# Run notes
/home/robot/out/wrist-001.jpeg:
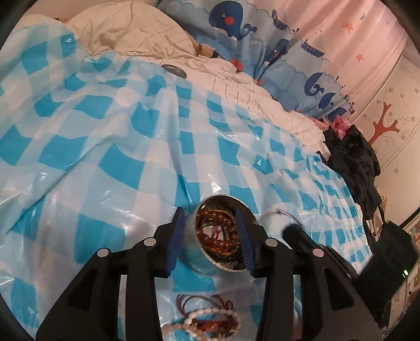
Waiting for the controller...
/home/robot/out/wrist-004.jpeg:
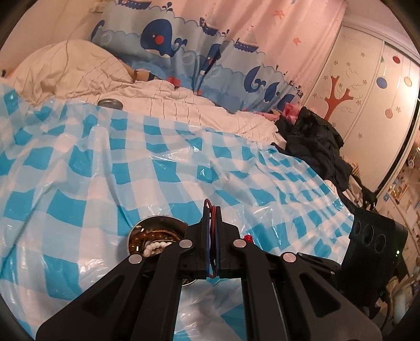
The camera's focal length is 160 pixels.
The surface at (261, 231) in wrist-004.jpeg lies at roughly 268 mm from the camera.
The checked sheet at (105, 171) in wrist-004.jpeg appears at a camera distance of 248 mm.
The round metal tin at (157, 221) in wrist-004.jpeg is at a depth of 202 mm.
